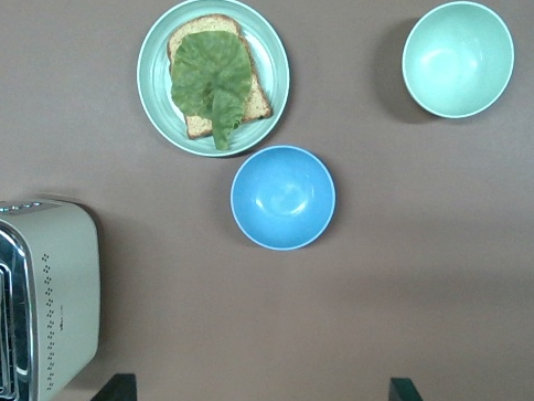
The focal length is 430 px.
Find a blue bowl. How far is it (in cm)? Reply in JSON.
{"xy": [458, 59], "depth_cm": 55.7}
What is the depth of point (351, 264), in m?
0.621
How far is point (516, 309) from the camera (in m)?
0.627
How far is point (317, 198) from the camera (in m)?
0.578
